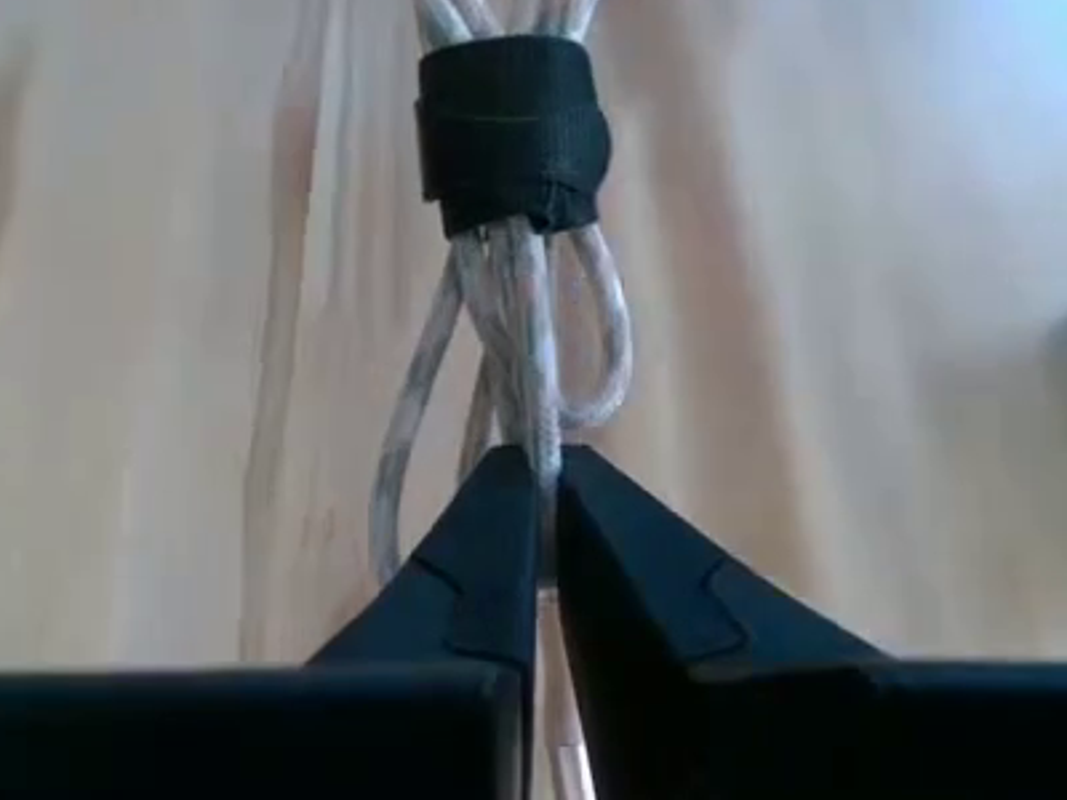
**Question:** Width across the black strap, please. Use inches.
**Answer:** 0.9in

